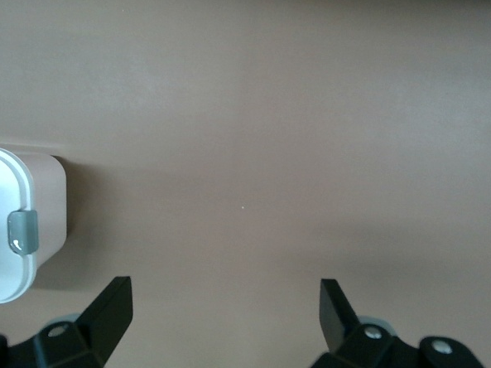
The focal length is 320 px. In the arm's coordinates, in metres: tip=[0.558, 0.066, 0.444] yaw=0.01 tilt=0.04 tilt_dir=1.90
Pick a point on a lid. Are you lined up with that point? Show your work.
Lid: at (10, 214)
Where the gripper would land: (246, 184)
Gap right in the picture ~ -0.333 m
Gap up in the picture ~ -0.021 m
Picture right, in the arm's axes = (cos(yaw), sin(yaw)) = (cos(0.01), sin(0.01)) = (1.000, 0.010)
Picture up, in the arm's axes = (-sin(yaw), cos(yaw)) = (-0.010, 1.000)
Move = gap right * picture right + gap up * picture up = -0.333 * (1.000, 0.010) + (-0.021) * (-0.010, 1.000) = (-0.333, -0.024) m
Target = tip + move = (0.558, 0.066) + (-0.333, -0.024) = (0.225, 0.042) m
Length of the move = sqrt((-0.333)**2 + (-0.024)**2) = 0.334 m
Lined up (within 0.02 m)? 0.334 >= 0.02, so no
